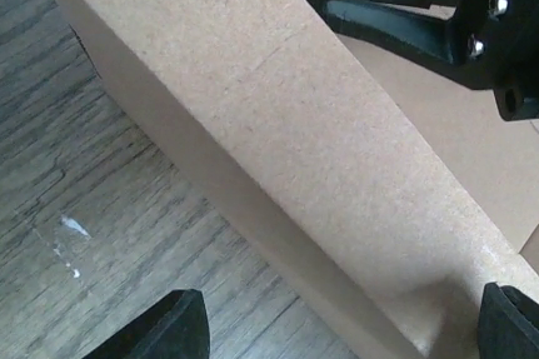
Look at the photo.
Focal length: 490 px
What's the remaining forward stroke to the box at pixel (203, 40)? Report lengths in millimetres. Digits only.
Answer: 14
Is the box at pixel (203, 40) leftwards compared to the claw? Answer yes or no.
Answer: yes
